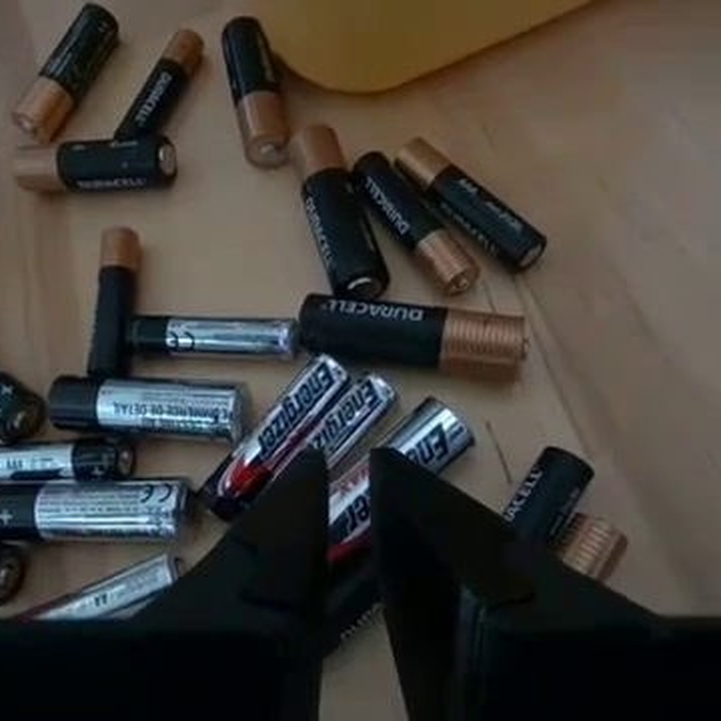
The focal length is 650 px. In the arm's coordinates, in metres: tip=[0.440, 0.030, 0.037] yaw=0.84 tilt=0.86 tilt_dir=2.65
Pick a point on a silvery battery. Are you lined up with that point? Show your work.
Silvery battery: at (421, 435)
Where the gripper would land, going straight down: (367, 525)
Offset right in the image ≈ 0.014 m
Offset up in the image ≈ 0.015 m
Image right, in the arm's axes = (cos(yaw), sin(yaw)) = (cos(0.84), sin(0.84)) = (0.667, 0.745)
Image up, in the arm's axes = (-sin(yaw), cos(yaw)) = (-0.745, 0.667)
Move = offset right × image right + offset up × image up = 0.014 × (0.667, 0.745) + 0.015 × (-0.745, 0.667) = (-0.002, 0.020) m
Goal = tip + move = (0.440, 0.030) + (-0.002, 0.020) = (0.438, 0.050) m
Distance to move = √((-0.002)² + 0.020²) = 0.02010 m
Lined up (within 0.02 m)? 0.02010 ≥ 0.02, so no
